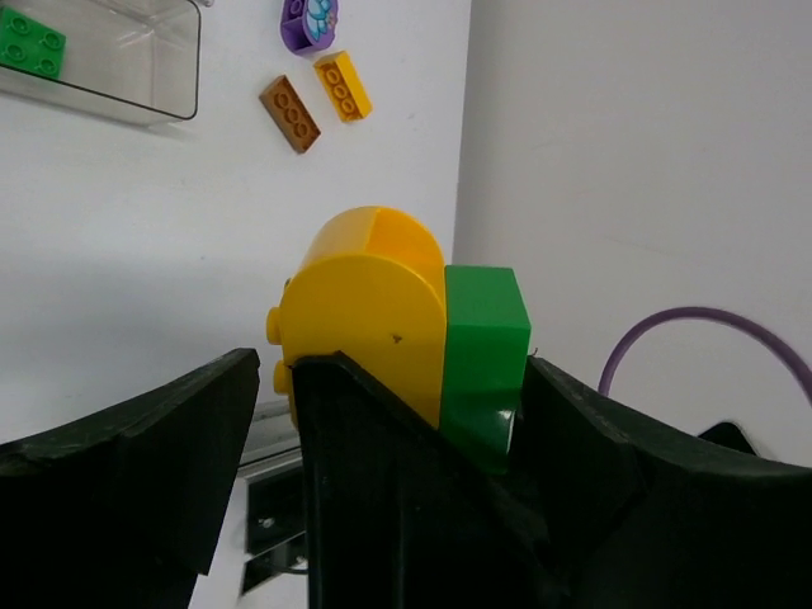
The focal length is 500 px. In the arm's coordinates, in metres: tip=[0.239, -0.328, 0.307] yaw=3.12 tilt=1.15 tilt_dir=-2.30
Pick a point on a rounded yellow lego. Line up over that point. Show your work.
Rounded yellow lego: at (362, 298)
Going straight down, the gripper lands at: (18, 302)
Offset right in the image ≈ -0.034 m, ignoring height (the point only appears right of the landing spot because of the viewpoint)
Offset up in the image ≈ 0.023 m
Image right, in the arm's axes = (cos(yaw), sin(yaw)) = (cos(3.12), sin(3.12)) = (-1.000, 0.022)
Image up, in the arm's axes = (-sin(yaw), cos(yaw)) = (-0.022, -1.000)
Move = offset right × image right + offset up × image up = -0.034 × (-1.000, 0.022) + 0.023 × (-0.022, -1.000) = (0.033, -0.024) m
Goal = tip + move = (0.239, -0.328) + (0.033, -0.024) = (0.272, -0.352) m
Length of the move = √(0.033² + (-0.024)²) = 0.041 m
Already lined up (within 0.02 m)? 0.041 ≥ 0.02, so no
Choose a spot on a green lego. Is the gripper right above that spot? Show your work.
Green lego: at (486, 335)
Going straight down, the gripper lands at: (18, 302)
Offset right in the image ≈ -0.016 m, ignoring height (the point only appears right of the landing spot because of the viewpoint)
Offset up in the image ≈ 0.015 m, ignoring height (the point only appears below the landing spot because of the viewpoint)
Image right, in the arm's axes = (cos(yaw), sin(yaw)) = (cos(3.12), sin(3.12)) = (-1.000, 0.022)
Image up, in the arm's axes = (-sin(yaw), cos(yaw)) = (-0.022, -1.000)
Move = offset right × image right + offset up × image up = -0.016 × (-1.000, 0.022) + 0.015 × (-0.022, -1.000) = (0.016, -0.015) m
Goal = tip + move = (0.239, -0.328) + (0.016, -0.015) = (0.255, -0.343) m
Length of the move = √(0.016² + (-0.015)²) = 0.022 m
Lined up (within 0.02 m)? 0.022 ≥ 0.02, so no
